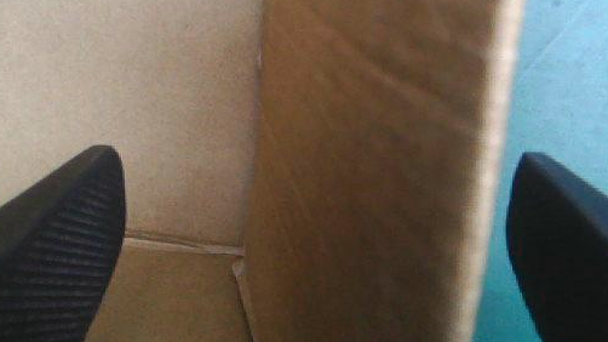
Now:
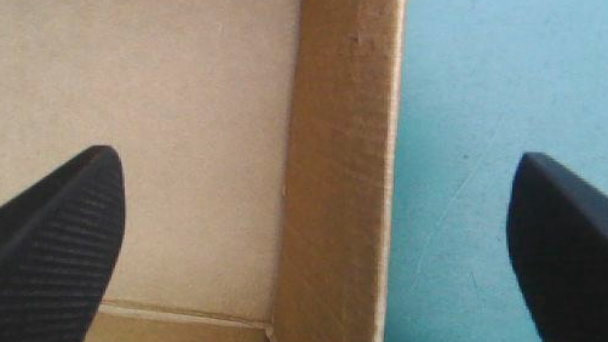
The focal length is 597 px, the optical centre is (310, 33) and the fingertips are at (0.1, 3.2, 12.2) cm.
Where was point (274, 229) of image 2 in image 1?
[240, 117]
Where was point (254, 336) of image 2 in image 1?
[209, 272]
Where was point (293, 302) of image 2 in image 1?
[269, 253]
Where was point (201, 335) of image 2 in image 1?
[128, 267]
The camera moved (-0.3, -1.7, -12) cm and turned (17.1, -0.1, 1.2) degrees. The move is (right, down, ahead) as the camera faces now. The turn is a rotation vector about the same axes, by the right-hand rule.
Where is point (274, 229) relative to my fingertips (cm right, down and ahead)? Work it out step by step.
Match in image 1: (240, 117)
Lens distortion: small
Without the rotation = (240, 117) rotated by (-17.1, 0.1, -1.2) degrees = (238, 314)
Disparity in y = 314 - 229 = 85 px
Pixels from centre = 314 - 33 = 281 px
Depth = (focal length * move down - pixels from centre * move ahead) / disparity = (597 * (-1.7) - 281 * (-12)) / 85 = (-1014.9 - (-3372)) / 85 = 2357.1 / 85 = 27.7 cm
Right of the camera = (x - centre x) * depth / focal length = (274 - 310) * 27.7 / 597 = -1.7 cm
Down from the camera = (y - centre y) * depth / focal length = (229 - 33) * 27.7 / 597 = 9.1 cm
From the fingertips = (right, down, depth) - fingertips = (-1.7, 9.1, 27.7) - (0.1, 3.2, 12.2) = (-1.8, 5.9, 15.5) cm
Between the fingers? no
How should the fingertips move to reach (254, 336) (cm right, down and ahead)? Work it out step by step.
Match in image 1: (209, 272)
Lens distortion: small
Without the rotation = (209, 272) rotated by (-17.1, 0.1, -1.2) degrees = (199, 518)
Disparity in y = 518 - 336 = 182 px
Pixels from centre = 518 - 33 = 485 px
Depth = (focal length * move down - pixels from centre * move ahead) / disparity = (597 * (-1.7) - 485 * (-12)) / 182 = (-1014.9 - (-5820)) / 182 = 4805.1 / 182 = 26.4 cm
Right of the camera ≈ -2.4 cm
Down from the camera ≈ 13.2 cm
From the fingertips = (right, down, depth) - fingertips = (-2.4, 13.2, 26.4) - (0.1, 3.2, 12.2) = (-2.5, 10.0, 14.2) cm
Between the fingers? no
